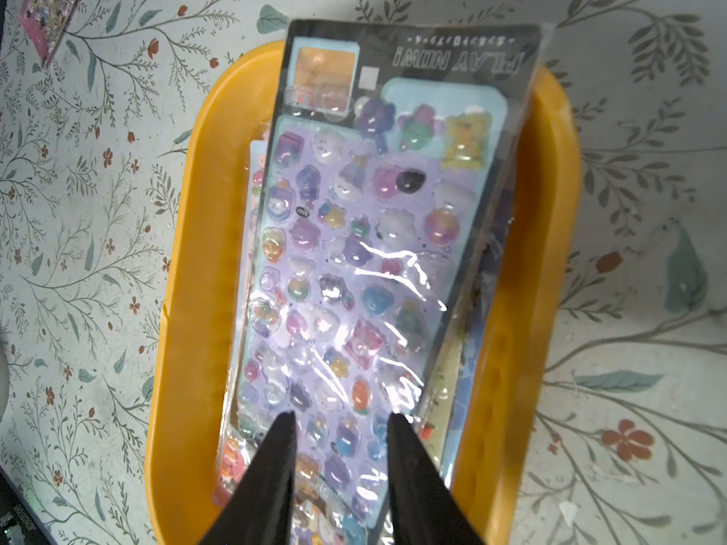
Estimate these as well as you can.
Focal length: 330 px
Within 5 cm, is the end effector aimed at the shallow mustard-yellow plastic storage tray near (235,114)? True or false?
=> False
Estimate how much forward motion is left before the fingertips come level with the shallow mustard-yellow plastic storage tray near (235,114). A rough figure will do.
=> 4 in
